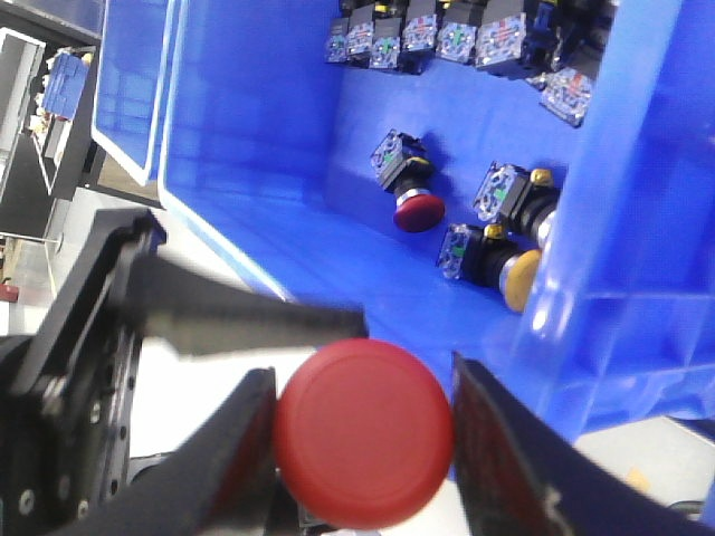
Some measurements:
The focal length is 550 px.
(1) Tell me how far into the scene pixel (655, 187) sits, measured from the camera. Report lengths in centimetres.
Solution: 14.3 centimeters
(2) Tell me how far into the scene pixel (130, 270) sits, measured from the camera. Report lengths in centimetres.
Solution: 16.0 centimeters
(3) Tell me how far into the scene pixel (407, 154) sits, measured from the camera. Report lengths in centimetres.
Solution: 39.8 centimeters
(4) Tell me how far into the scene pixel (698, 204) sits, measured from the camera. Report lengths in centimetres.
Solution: 15.6 centimeters
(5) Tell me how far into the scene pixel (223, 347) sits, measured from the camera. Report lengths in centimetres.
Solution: 16.7 centimeters
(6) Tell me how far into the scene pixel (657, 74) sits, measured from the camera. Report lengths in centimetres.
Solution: 12.9 centimeters
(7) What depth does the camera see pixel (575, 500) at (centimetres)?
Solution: 6.7 centimeters
